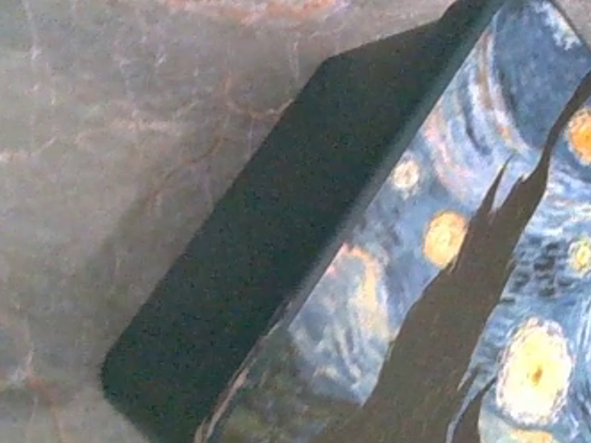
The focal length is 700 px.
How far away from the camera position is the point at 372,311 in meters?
0.131

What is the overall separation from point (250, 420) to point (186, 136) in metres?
0.094

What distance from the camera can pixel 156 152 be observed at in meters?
0.188

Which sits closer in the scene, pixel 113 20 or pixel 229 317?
pixel 229 317

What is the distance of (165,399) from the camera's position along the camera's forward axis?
5.41 inches

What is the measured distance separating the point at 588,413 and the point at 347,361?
70 millimetres

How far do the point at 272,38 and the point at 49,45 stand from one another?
2.44 inches

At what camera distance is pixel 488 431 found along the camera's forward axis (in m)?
0.146

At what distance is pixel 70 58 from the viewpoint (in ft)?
0.580

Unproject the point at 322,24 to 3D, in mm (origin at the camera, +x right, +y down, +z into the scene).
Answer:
(8, -59, 211)

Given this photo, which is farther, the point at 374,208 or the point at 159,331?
the point at 159,331

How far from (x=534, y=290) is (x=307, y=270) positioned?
57mm

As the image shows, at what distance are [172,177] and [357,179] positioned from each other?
71 millimetres

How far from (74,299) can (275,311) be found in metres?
0.076

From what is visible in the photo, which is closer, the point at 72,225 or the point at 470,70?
the point at 470,70

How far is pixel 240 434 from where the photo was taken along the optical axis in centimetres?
11.9

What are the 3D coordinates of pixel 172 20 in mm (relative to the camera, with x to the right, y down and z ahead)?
(-33, -54, 189)

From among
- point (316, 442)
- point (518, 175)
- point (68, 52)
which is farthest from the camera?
point (68, 52)

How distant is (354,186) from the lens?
0.133 m

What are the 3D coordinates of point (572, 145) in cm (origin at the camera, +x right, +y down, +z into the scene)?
(6.2, -1.7, 15.5)

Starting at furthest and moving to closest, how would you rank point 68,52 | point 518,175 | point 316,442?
point 68,52, point 518,175, point 316,442

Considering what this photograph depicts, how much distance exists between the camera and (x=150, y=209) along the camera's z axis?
187 millimetres

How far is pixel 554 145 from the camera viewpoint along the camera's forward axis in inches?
6.02
